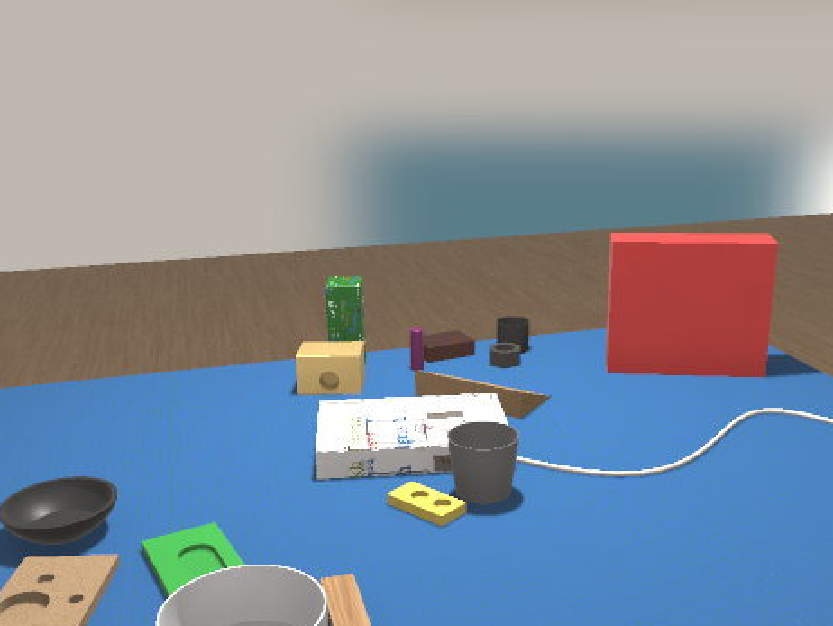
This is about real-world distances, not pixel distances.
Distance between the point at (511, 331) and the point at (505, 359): 0.056 meters
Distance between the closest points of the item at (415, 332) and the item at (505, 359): 0.082 meters
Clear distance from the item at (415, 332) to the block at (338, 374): 0.061 meters
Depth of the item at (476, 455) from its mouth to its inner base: 0.050 meters
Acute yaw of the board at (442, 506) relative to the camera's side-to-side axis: 43°
